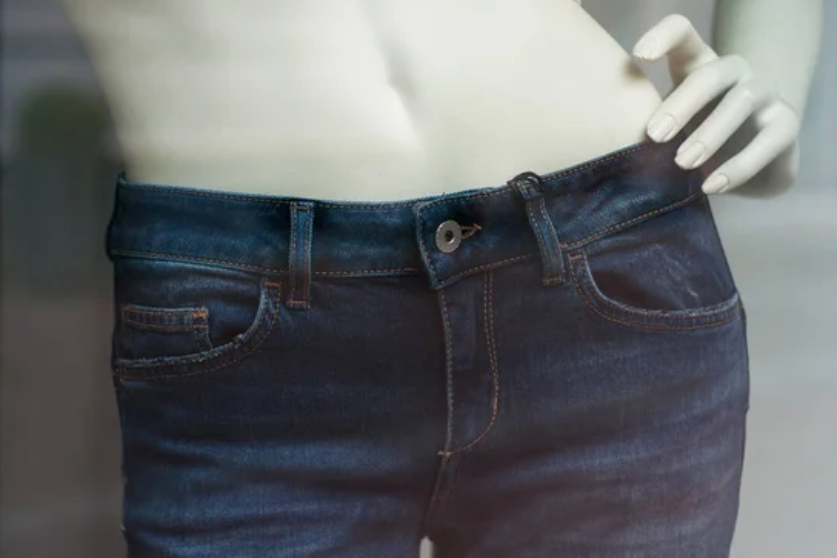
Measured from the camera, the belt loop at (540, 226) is 777 mm away.
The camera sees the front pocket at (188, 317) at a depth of 764 mm.
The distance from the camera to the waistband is 769 mm.
